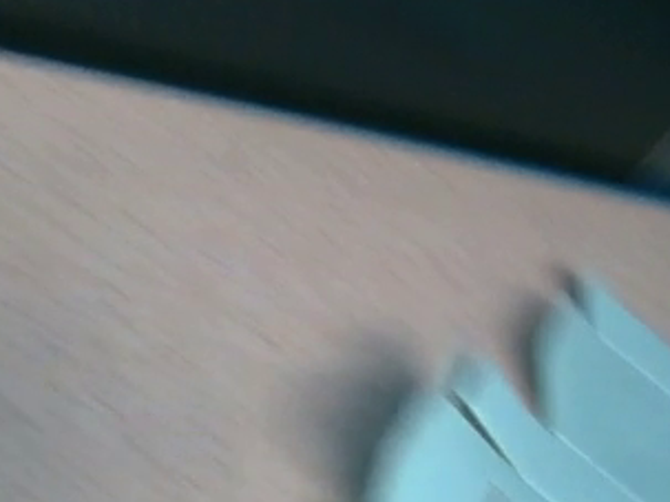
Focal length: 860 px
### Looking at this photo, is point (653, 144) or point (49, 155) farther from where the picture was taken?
Point (653, 144).

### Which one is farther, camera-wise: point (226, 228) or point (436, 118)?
Point (436, 118).

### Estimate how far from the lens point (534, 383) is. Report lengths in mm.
472 millimeters.

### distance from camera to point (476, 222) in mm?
554 millimeters.

